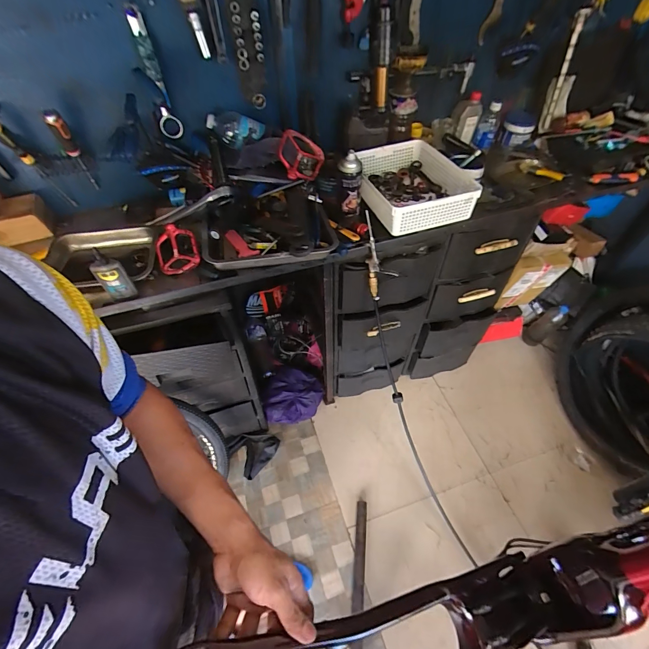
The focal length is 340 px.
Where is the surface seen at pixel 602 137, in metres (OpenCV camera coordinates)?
(0.912, -0.614, 1.118)

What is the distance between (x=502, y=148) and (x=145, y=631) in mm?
1458

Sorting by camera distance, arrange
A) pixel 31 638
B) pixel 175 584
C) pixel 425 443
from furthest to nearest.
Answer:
pixel 425 443
pixel 175 584
pixel 31 638

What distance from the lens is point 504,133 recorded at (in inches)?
45.43

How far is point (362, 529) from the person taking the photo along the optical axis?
121.7 centimetres

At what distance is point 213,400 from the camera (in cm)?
118.3

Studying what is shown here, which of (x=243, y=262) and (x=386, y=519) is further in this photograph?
(x=386, y=519)

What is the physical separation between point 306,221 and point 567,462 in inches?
55.28

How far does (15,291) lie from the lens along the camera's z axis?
21.6 cm

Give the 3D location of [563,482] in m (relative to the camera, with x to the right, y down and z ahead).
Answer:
(0.931, 0.616, 1.327)

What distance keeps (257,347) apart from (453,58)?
1.213m

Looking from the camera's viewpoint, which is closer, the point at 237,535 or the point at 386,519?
the point at 237,535

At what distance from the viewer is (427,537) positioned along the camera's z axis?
1.244 m

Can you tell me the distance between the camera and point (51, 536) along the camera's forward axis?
0.206m

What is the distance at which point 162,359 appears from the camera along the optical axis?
2.741 feet

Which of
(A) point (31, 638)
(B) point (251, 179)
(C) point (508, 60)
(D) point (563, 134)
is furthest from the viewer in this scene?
(D) point (563, 134)

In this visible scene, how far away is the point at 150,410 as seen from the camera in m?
0.428

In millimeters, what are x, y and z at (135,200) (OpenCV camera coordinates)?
(-534, -350, 965)

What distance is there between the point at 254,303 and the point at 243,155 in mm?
715

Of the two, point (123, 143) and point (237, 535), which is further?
point (123, 143)

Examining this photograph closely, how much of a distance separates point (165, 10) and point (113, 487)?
95.0 cm

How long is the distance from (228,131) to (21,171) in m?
0.528

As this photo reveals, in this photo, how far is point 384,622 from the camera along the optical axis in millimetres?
405
